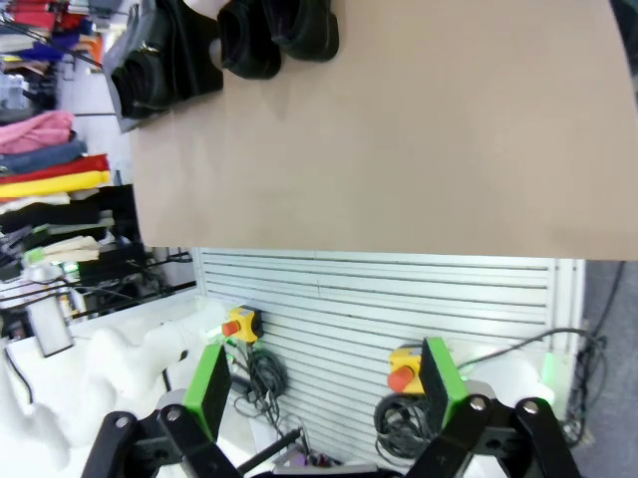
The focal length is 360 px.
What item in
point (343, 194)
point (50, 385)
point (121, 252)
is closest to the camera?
point (343, 194)

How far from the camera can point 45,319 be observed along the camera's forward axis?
903mm

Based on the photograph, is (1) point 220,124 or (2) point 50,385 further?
(2) point 50,385

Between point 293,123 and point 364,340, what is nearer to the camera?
point 293,123

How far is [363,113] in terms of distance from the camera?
0.487 meters

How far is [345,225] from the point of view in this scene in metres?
0.549

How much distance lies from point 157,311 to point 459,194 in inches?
46.21

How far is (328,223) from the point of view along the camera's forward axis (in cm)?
56.9

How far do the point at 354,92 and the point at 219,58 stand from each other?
0.341 metres

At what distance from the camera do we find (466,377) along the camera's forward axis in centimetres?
56.1

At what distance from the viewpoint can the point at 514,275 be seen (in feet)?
1.705

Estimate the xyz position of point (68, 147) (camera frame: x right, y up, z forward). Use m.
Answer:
(-1.356, 0.532, 1.577)

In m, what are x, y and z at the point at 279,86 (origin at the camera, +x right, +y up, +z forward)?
(-0.068, 0.273, 0.574)

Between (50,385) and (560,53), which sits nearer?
(560,53)

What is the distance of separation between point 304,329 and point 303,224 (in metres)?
0.343

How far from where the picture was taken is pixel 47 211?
1.528 meters

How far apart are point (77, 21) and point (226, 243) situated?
173.84 inches

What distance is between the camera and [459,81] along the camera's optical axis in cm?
39.1

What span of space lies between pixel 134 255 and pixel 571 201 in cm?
326.1

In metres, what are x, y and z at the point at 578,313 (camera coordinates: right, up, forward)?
(0.402, -0.104, 0.454)

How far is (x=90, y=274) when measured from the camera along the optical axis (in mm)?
2592

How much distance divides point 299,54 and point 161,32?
31.8 centimetres

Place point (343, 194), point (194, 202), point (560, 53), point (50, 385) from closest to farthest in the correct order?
point (560, 53) → point (343, 194) → point (194, 202) → point (50, 385)
